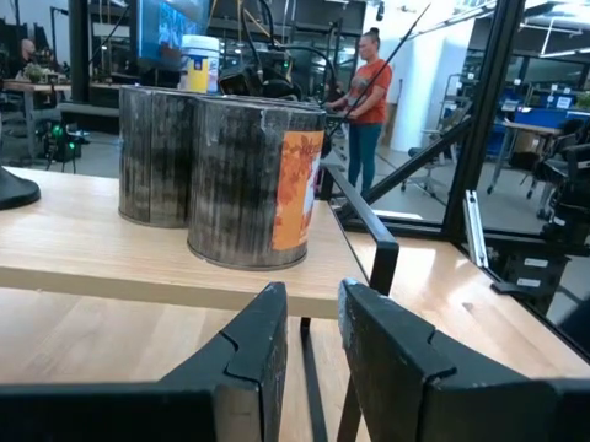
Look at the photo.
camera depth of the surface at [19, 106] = 4.509 metres.
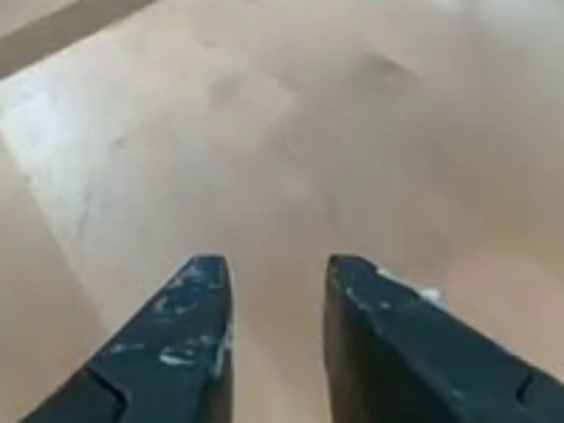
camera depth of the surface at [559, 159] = 0.370 metres.
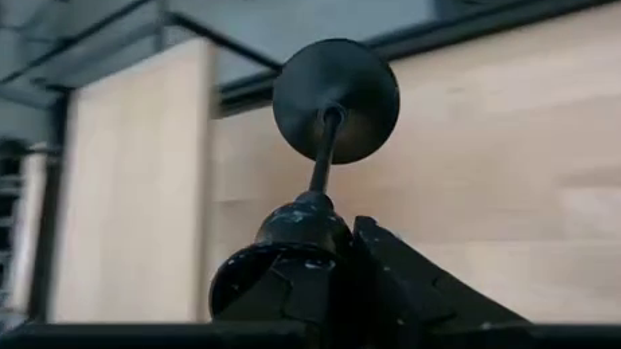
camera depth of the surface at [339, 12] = 1.518 metres.
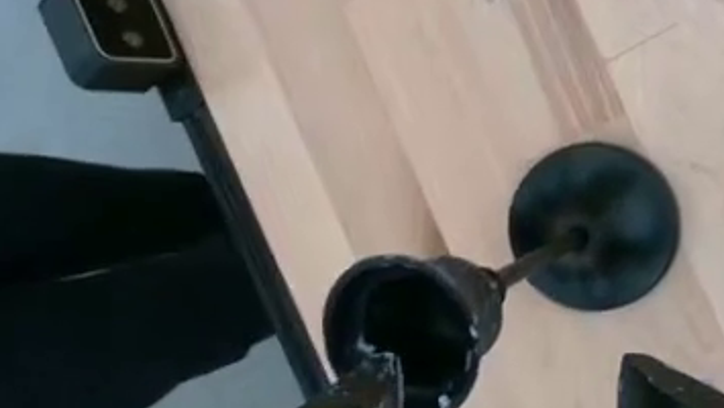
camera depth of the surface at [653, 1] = 0.244 metres.
